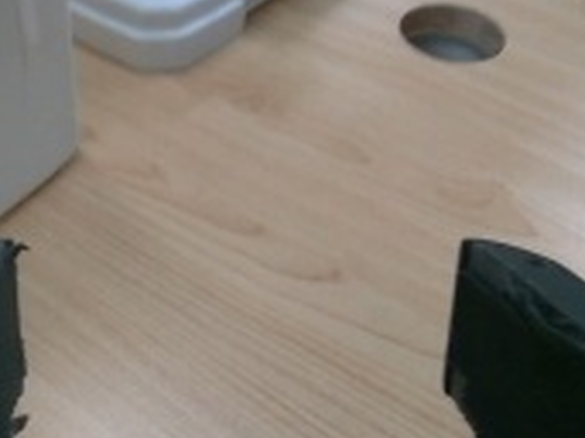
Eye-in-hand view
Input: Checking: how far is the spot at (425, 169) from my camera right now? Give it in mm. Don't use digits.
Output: Three hundred five millimetres
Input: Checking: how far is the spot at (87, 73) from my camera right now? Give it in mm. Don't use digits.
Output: Three hundred twenty-six millimetres
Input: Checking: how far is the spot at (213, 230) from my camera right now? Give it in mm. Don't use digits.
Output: Two hundred seventy-one millimetres
